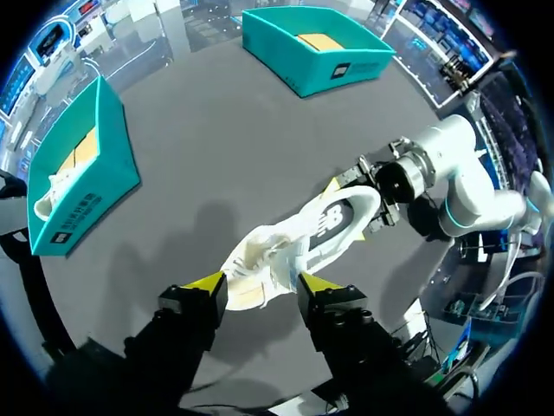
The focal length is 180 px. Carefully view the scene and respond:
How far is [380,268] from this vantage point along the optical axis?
13.07 inches

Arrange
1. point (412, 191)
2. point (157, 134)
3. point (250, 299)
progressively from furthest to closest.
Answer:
point (157, 134), point (250, 299), point (412, 191)

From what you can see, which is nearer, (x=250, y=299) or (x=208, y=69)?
(x=250, y=299)

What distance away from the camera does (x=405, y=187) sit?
20.5 cm

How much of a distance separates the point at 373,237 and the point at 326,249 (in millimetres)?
148

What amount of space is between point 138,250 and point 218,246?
0.176 metres

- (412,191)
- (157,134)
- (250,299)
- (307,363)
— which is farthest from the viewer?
(157,134)

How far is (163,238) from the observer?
301 mm

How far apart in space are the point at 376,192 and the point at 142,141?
473 millimetres

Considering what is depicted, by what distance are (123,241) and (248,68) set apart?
51.7cm

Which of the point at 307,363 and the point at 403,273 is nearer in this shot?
the point at 307,363

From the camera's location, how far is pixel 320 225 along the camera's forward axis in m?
0.293

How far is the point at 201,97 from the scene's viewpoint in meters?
0.359

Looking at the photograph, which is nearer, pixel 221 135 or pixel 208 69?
pixel 221 135

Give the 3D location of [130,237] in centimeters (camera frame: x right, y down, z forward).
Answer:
(-28.9, 6.3, 29.2)

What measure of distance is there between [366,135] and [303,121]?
0.543 ft

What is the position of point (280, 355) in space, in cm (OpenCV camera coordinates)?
(1.9, 30.0, 28.1)

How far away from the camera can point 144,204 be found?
1.009ft

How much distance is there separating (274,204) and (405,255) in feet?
1.111

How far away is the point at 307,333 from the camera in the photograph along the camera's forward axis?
296 mm

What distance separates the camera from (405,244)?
0.347m

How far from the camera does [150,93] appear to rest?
351mm

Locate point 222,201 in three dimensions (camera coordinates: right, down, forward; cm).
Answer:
(-8.9, -1.1, 32.5)
